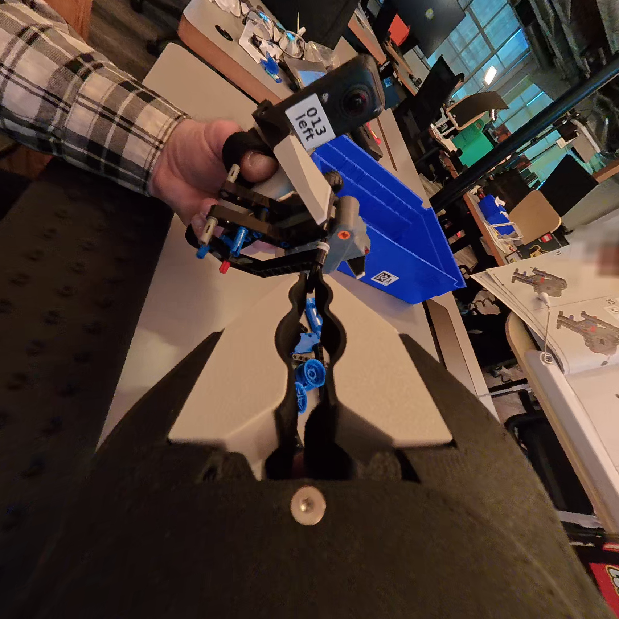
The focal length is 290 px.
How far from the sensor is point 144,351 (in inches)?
9.36

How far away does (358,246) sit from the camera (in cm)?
16.0

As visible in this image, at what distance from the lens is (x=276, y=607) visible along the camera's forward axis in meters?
0.040

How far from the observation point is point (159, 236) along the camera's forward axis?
0.275 meters

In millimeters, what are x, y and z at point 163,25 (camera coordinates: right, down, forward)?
(-935, -1831, 1847)

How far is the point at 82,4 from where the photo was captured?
0.449 m

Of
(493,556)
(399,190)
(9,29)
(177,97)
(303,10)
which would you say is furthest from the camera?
(303,10)

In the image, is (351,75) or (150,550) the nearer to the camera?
(150,550)

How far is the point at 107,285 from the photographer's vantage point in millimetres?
224

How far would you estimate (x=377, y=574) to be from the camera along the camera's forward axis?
0.043 metres

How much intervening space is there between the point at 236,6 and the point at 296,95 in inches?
23.39

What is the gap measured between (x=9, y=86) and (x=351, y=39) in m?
1.790

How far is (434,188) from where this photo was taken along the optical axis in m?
3.491

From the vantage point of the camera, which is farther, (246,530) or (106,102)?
(106,102)

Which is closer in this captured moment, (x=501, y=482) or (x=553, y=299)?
(x=501, y=482)

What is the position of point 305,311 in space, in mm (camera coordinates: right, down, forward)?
(-5, 2, 376)

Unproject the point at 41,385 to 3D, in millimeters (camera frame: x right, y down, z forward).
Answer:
(-159, 45, 176)

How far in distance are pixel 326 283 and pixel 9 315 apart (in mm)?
200

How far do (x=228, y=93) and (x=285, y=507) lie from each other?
24.77 inches

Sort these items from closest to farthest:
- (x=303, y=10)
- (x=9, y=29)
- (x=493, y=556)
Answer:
(x=493, y=556)
(x=9, y=29)
(x=303, y=10)

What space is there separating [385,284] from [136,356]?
1.307 ft

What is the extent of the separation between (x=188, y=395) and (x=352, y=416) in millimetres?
41

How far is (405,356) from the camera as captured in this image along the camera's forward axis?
0.085 meters
